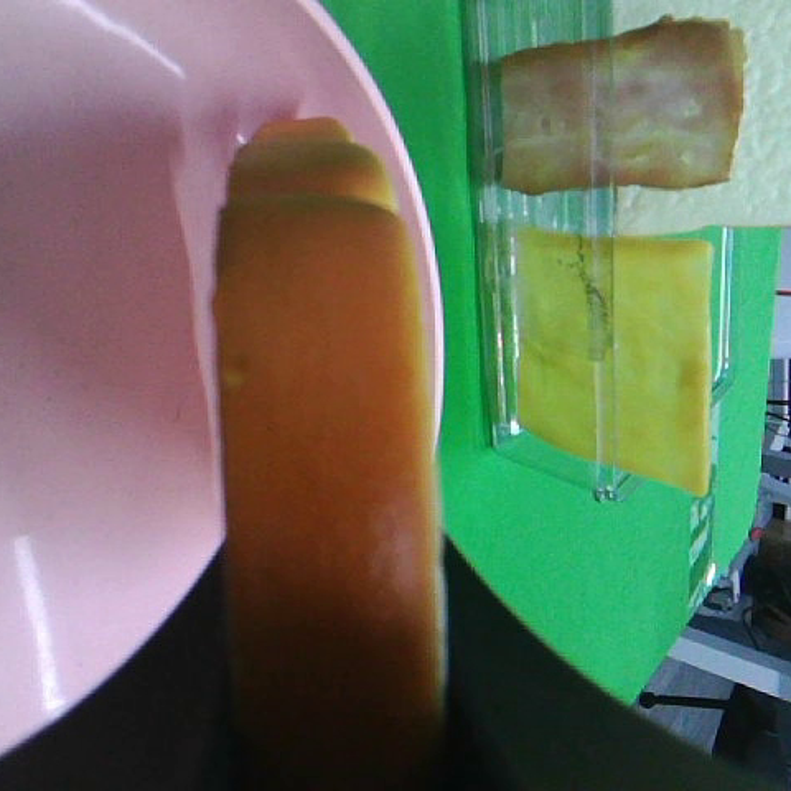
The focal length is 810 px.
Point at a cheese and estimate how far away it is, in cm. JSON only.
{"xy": [617, 374], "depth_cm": 26.4}
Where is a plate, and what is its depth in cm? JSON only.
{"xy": [15, 157], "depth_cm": 15.3}
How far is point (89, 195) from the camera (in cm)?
16.6
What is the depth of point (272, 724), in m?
0.067
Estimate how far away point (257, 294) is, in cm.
6.7
